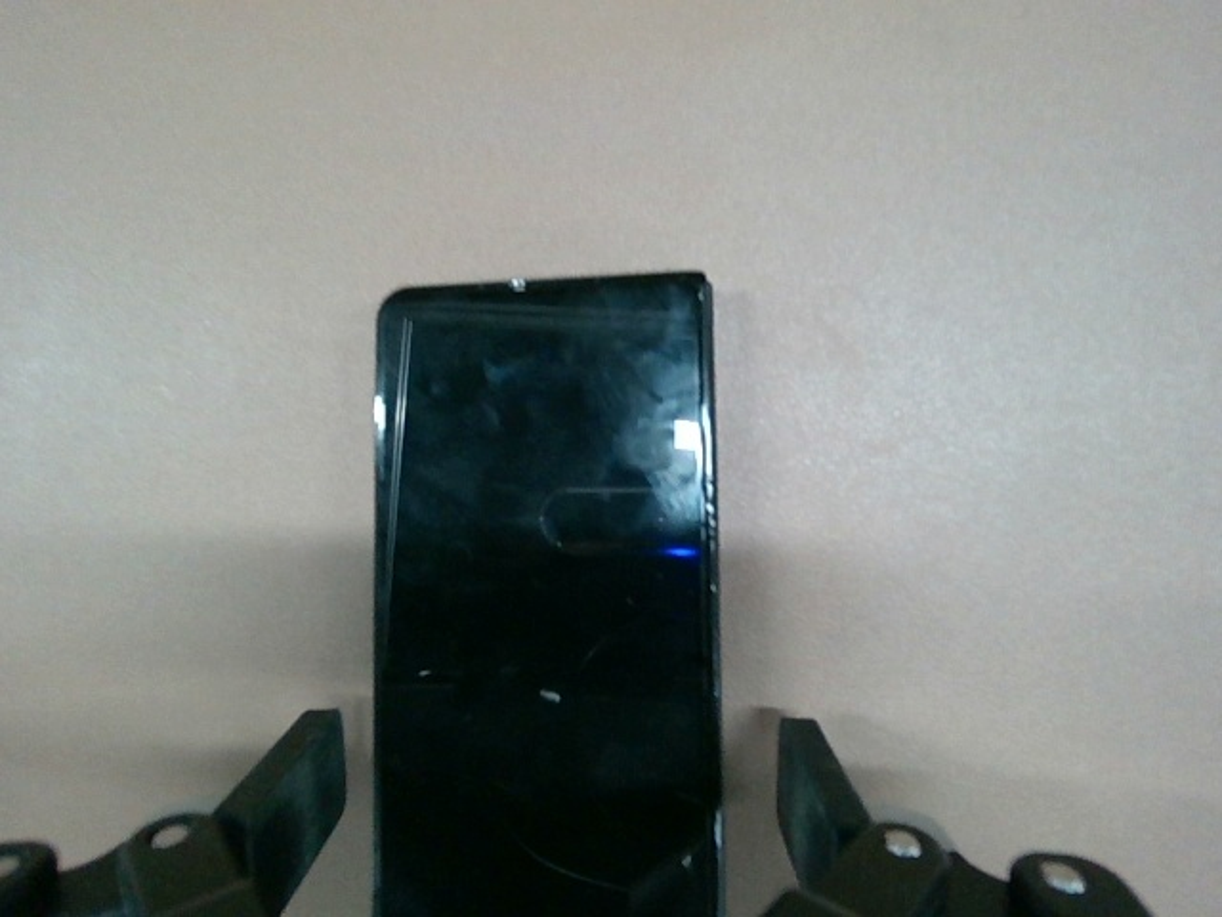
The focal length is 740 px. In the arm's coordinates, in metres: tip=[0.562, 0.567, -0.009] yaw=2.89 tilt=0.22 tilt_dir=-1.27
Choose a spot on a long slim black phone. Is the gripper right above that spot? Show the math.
Long slim black phone: at (548, 753)
Where the gripper would land: (567, 730)
Gap right in the picture ≈ 0.001 m
Gap up in the picture ≈ 0.002 m
Picture right, in the arm's axes = (cos(yaw), sin(yaw)) = (cos(2.89), sin(2.89)) = (-0.969, 0.249)
Picture up, in the arm's axes = (-sin(yaw), cos(yaw)) = (-0.249, -0.969)
Move = gap right · picture right + gap up · picture up = 0.001 · (-0.969, 0.249) + 0.002 · (-0.249, -0.969) = (-0.001, -0.002) m
Goal = tip + move = (0.562, 0.567) + (-0.001, -0.002) = (0.561, 0.565) m
Distance to move = √((-0.001)² + (-0.002)²) = 0.002 m
Lined up (within 0.02 m)? 0.002 < 0.02, so yes
